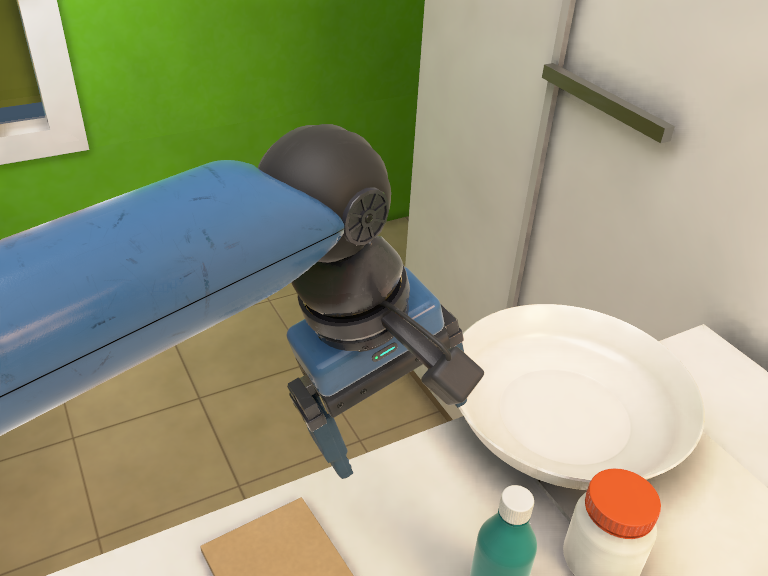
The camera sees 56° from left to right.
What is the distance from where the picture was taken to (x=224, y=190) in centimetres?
33.6

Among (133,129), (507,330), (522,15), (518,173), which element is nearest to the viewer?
(507,330)

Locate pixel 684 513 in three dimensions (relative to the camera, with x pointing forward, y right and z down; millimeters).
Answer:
(687, 284, 213)

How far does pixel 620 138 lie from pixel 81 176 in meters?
1.457

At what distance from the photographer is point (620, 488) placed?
1.975 feet

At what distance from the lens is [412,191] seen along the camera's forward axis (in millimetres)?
1604

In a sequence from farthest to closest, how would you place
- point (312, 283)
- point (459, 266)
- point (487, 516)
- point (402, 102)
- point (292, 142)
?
point (402, 102)
point (459, 266)
point (487, 516)
point (312, 283)
point (292, 142)

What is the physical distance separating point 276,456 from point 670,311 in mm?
993

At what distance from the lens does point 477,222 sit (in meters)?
1.400

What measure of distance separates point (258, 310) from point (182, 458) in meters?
0.557

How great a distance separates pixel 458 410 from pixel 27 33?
4.326ft

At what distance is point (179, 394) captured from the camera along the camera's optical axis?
1.822 metres

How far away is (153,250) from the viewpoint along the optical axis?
30.9 cm

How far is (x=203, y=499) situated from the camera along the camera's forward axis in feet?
5.166

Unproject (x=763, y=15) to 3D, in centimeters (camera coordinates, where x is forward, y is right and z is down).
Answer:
(78.6, 41.0, -29.5)

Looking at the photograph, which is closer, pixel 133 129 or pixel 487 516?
pixel 487 516

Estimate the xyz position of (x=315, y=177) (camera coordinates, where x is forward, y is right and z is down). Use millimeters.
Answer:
(365, -34, -55)

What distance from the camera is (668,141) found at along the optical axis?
91.6 cm

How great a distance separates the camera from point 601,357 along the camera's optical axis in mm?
842

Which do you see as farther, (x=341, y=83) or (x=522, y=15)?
(x=341, y=83)

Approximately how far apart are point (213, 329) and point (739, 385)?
4.861 ft

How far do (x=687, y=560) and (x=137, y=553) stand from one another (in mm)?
485

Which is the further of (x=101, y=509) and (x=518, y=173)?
(x=101, y=509)
